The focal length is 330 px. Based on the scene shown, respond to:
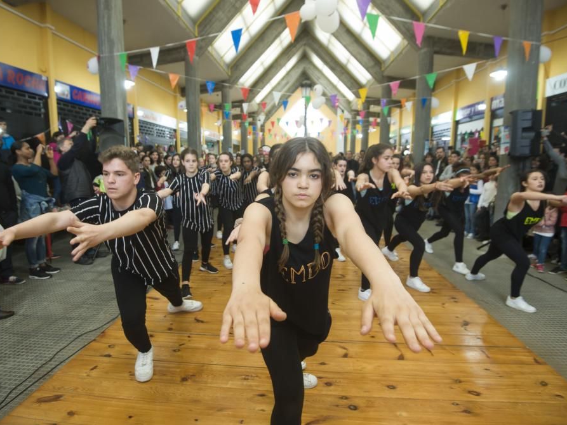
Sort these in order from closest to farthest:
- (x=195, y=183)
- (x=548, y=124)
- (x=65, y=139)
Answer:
1. (x=195, y=183)
2. (x=65, y=139)
3. (x=548, y=124)

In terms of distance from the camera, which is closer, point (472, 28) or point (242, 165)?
point (242, 165)

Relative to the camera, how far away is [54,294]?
145 inches

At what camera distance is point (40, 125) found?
7.68 m

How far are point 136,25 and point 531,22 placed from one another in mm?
9381

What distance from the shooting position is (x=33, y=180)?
169 inches

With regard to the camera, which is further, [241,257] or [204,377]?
[204,377]

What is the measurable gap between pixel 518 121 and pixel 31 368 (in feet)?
22.8

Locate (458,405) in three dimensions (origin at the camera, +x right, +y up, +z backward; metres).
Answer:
(1.05, -1.16, -1.99)

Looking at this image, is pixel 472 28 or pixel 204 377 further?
pixel 472 28

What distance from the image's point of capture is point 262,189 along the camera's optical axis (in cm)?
335

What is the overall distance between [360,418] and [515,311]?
2407 mm

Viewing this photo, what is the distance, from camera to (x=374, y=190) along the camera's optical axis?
11.2 ft

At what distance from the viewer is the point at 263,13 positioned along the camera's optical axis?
1319cm

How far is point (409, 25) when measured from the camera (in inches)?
407

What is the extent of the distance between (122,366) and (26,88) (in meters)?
7.69

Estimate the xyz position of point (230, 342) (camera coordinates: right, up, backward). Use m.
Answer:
(-0.43, -1.06, -2.67)

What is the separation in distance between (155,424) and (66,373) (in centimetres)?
90

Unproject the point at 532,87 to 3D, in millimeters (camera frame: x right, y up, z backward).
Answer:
(4193, 2103, -5603)

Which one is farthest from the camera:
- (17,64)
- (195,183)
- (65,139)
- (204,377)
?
(17,64)

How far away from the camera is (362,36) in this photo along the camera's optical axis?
14657mm

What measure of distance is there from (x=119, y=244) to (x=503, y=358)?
2835mm

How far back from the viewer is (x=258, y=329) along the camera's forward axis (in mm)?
877
